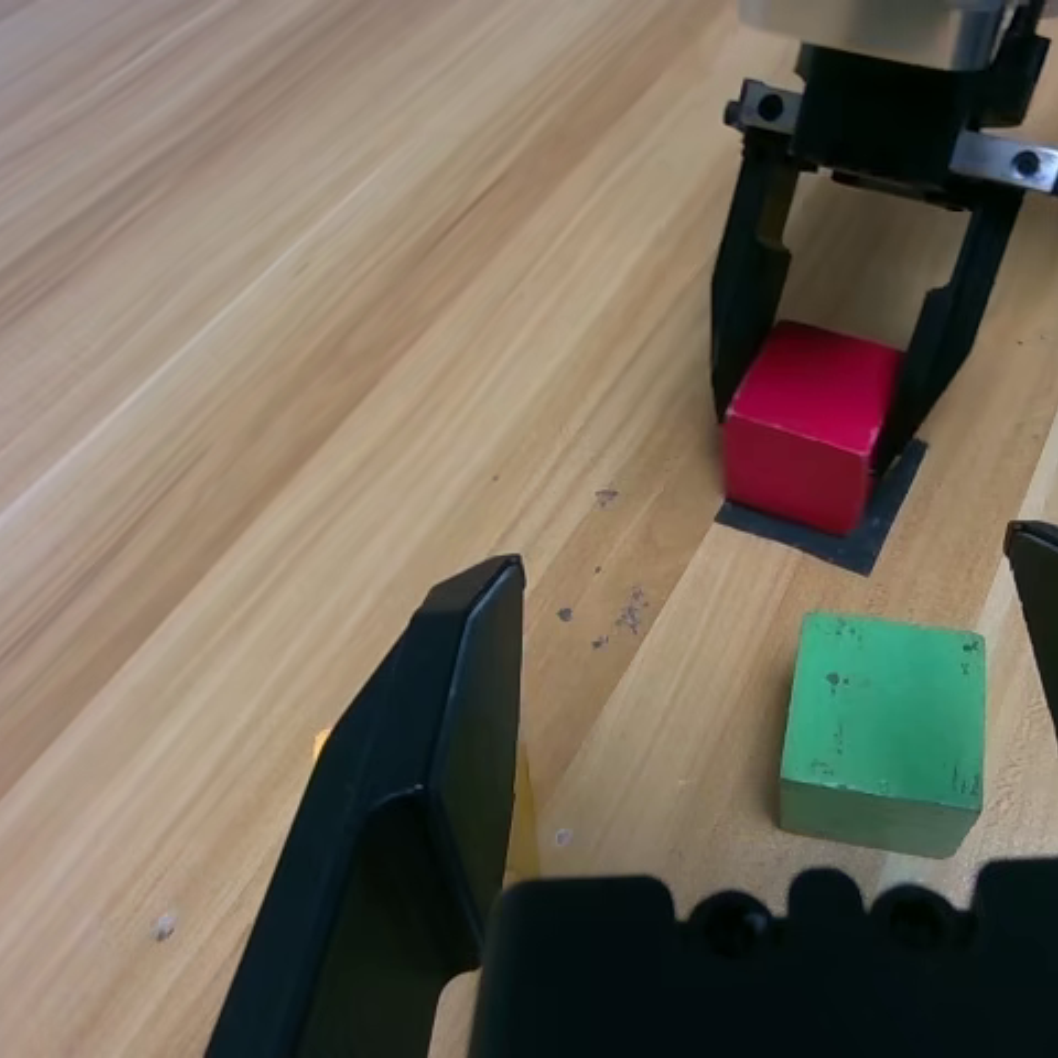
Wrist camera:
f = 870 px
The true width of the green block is 41mm.
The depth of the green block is 183mm.
